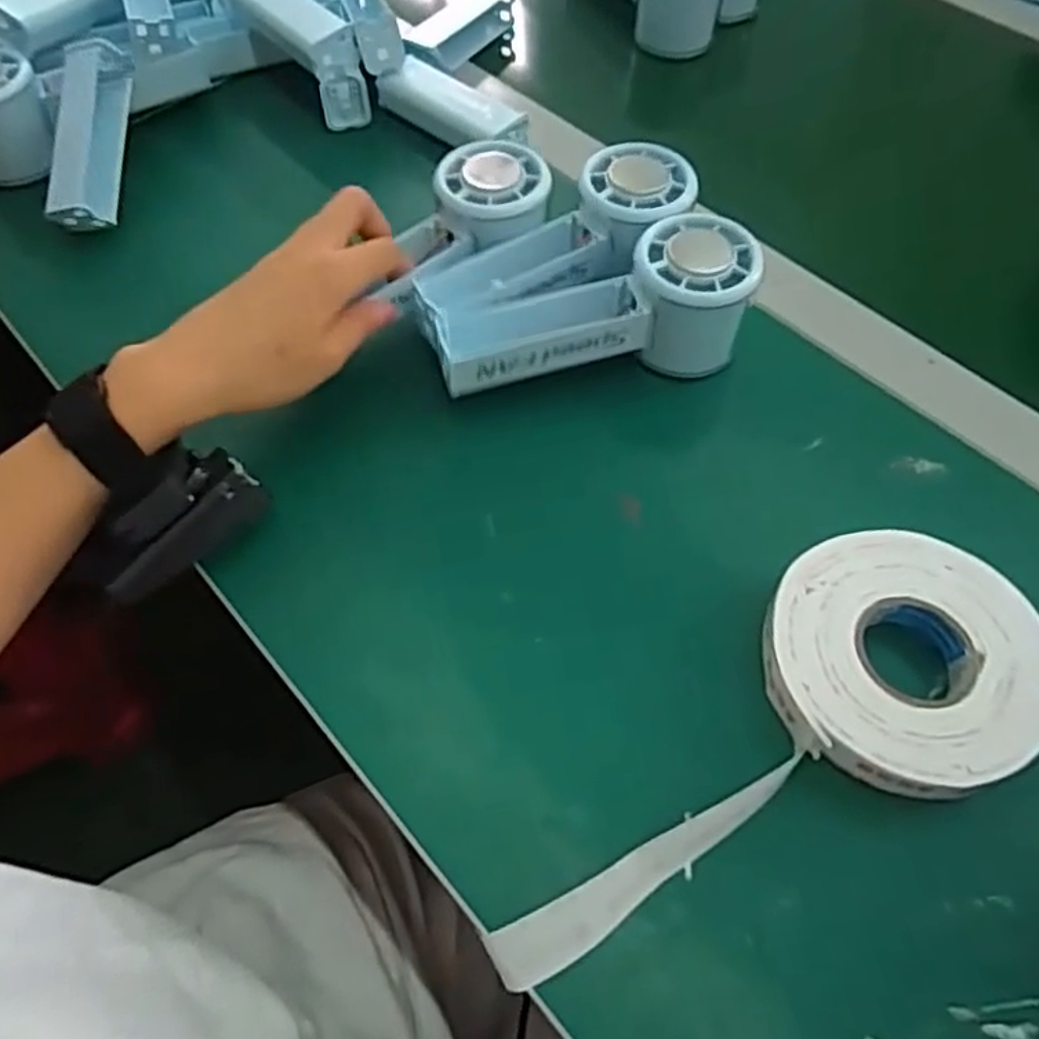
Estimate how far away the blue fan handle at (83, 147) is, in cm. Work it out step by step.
Opposite edges: (102, 38), (78, 232)
True span ≈ 11.0 cm
Span in pixels = sqrt((102 - 78)^2 + (232 - 38)^2) = 195 px
Focal length ≈ 850 px
Distance from the camera = focal length * true span / span in pixels = 850 * 11.0 / 195 = 47.9 cm
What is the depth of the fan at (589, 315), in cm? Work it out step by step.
Opposite edges: (440, 370), (762, 272)
True span ≈ 16.0 cm
Span in pixels = sqrt((762 - 440)^2 + (370 - 272)^2) = 337 px
Distance from the camera = focal length * true span / span in pixels = 850 * 16.0 / 337 = 40.4 cm
